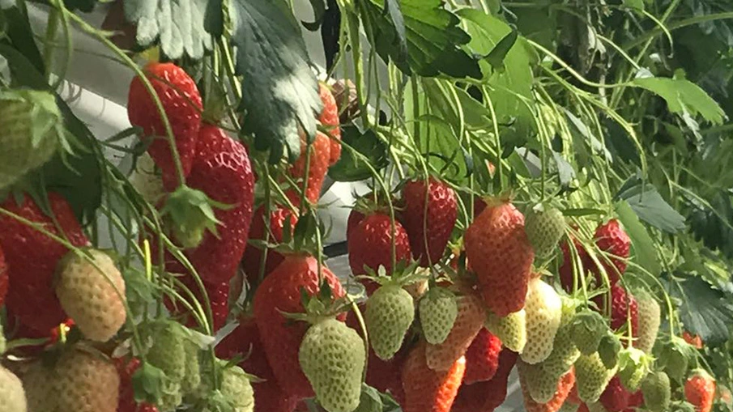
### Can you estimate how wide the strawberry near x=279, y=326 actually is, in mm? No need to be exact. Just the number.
40

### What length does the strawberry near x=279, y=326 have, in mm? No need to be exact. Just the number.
59

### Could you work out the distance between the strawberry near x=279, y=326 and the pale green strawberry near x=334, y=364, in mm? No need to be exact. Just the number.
38

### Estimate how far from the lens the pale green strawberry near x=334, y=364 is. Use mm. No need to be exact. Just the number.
783

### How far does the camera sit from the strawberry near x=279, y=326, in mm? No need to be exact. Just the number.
807

